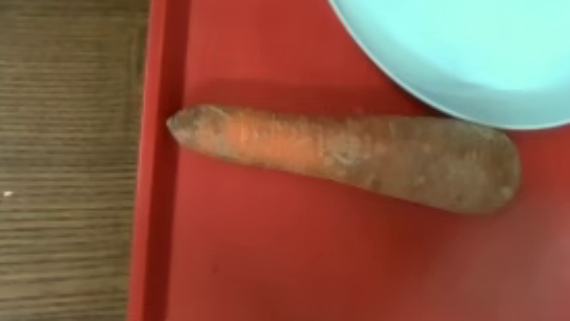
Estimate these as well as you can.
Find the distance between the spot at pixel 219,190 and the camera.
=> ~24.7 centimeters.
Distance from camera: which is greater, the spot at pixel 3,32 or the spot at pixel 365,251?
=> The spot at pixel 365,251.
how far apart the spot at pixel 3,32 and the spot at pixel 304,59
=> ~10.5 centimeters.
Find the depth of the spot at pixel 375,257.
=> ~26.6 centimeters.
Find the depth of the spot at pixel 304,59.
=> ~25.3 centimeters.
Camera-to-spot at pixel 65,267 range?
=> ~23.3 centimeters.
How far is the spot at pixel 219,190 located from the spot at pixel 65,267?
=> ~5.9 centimeters.
